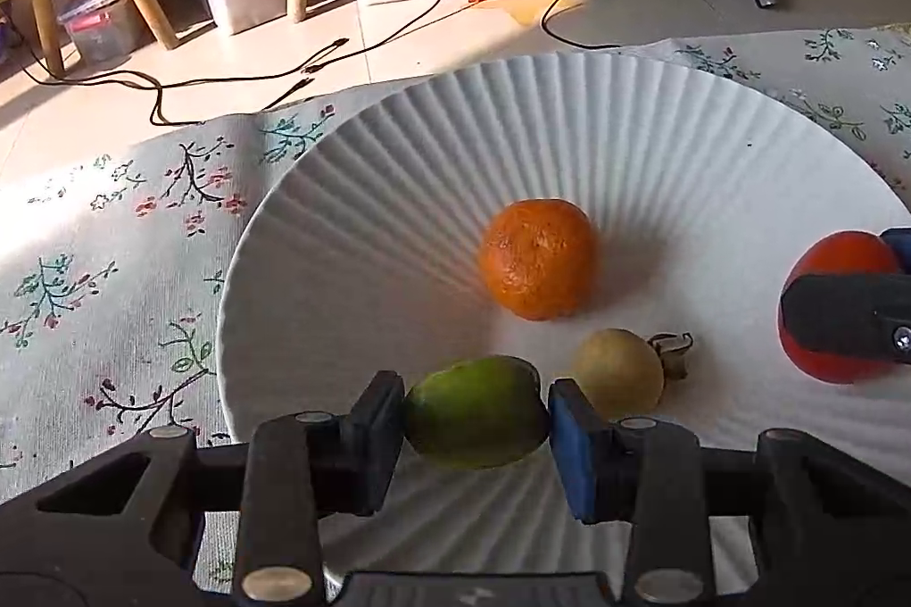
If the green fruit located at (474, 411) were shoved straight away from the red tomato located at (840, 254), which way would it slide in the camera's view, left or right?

left

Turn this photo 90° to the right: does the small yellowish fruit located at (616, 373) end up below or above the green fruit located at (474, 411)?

below

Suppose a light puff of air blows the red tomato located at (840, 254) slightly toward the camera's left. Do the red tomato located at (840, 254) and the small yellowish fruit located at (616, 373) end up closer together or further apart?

closer together

